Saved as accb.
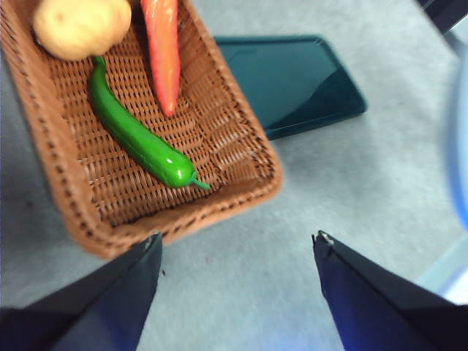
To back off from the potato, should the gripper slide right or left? Right
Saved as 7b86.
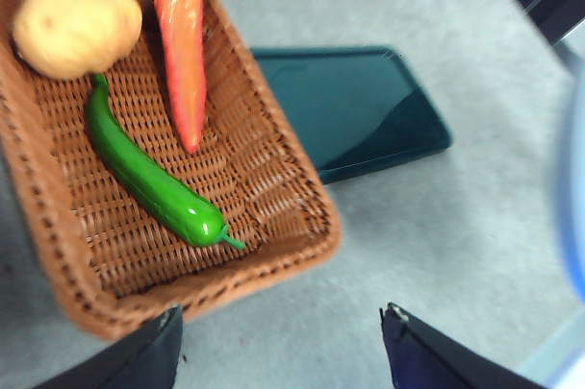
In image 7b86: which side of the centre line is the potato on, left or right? Left
